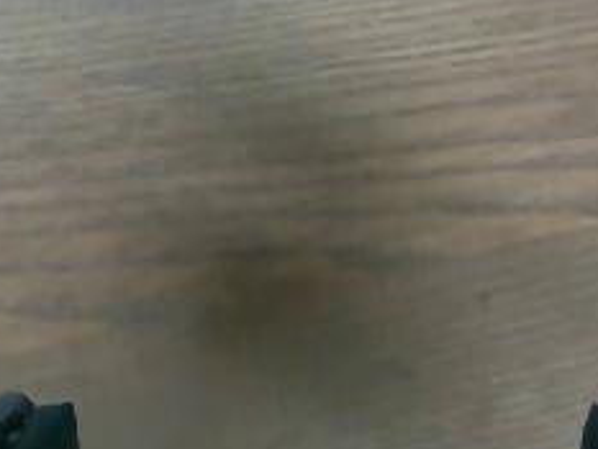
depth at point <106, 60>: 0.334 m.
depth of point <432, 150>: 0.317 m.
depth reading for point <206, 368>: 0.282 m.
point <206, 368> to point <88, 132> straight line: 0.104 m.
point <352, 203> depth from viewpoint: 0.308 m.
